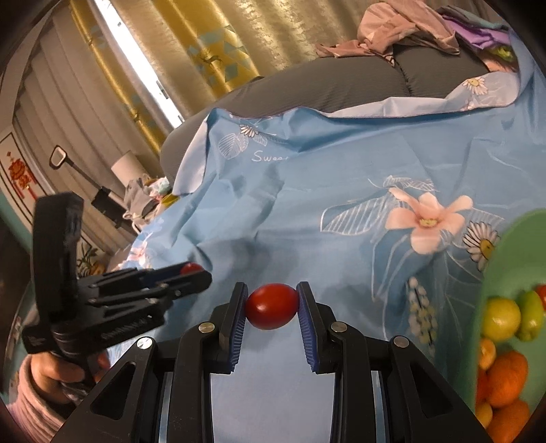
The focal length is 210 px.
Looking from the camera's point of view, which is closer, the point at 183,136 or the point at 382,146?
the point at 382,146

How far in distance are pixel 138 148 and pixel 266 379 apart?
1.36 metres

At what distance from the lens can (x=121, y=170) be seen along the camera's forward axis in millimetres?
900

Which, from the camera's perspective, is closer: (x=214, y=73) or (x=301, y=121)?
(x=301, y=121)

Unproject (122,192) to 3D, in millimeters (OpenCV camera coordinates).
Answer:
(-1112, -308, 1257)

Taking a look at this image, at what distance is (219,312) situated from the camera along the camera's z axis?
0.09 m

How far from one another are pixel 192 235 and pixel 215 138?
0.27 metres

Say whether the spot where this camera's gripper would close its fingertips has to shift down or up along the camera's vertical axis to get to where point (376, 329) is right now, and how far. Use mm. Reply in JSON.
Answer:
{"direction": "down", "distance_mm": 46}

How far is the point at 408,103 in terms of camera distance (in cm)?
30.6

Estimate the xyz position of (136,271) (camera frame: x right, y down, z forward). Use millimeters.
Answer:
(-136, 37, 178)

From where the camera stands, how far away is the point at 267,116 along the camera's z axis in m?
0.41

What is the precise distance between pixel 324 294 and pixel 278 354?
2.95 inches

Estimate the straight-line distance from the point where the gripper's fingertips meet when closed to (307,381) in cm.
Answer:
9.6

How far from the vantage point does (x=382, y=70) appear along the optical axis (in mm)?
319

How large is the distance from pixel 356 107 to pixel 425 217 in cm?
31.7

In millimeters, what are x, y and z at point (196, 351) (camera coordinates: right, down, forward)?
(-27, 42, 63)

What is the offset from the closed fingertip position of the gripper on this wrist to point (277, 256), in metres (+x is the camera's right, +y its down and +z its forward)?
(0.006, -0.008, 0.132)

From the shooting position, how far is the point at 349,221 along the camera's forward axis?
222mm

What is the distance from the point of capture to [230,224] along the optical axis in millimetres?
314

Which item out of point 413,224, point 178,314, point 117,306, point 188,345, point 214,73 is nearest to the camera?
point 188,345

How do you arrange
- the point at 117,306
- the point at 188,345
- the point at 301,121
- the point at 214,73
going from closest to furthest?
the point at 188,345 → the point at 117,306 → the point at 301,121 → the point at 214,73

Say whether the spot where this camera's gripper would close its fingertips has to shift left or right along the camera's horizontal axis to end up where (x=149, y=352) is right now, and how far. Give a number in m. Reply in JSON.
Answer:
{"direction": "left", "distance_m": 0.045}

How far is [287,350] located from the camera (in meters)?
0.18

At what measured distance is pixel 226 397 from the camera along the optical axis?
0.16 metres

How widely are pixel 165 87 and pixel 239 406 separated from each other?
44.92 inches

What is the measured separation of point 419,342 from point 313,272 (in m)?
0.14
